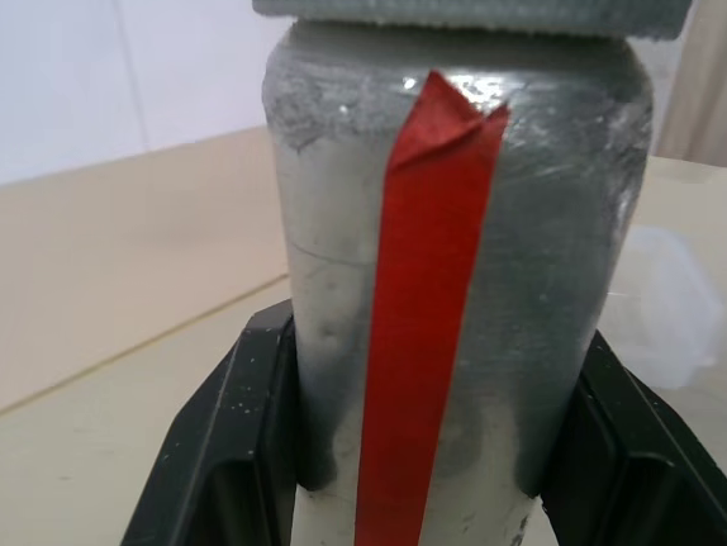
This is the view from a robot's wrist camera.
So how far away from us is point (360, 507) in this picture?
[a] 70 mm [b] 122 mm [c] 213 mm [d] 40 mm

[a] 70 mm

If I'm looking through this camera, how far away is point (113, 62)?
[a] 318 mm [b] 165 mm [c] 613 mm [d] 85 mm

[c] 613 mm

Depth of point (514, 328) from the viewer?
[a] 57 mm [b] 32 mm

[a] 57 mm

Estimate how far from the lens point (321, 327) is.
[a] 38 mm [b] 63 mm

[b] 63 mm

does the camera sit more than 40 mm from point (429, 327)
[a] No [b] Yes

[b] Yes

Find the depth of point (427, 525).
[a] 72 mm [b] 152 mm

[a] 72 mm

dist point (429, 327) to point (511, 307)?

9 mm.

